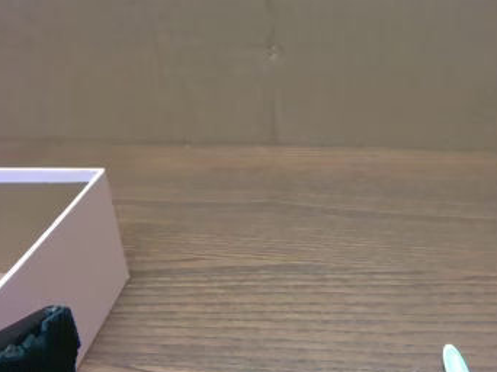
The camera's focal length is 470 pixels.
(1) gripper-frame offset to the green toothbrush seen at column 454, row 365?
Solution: 10.3 centimetres to the right; 17.4 centimetres down; 15.1 centimetres forward
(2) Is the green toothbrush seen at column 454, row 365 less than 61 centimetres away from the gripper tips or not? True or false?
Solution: true
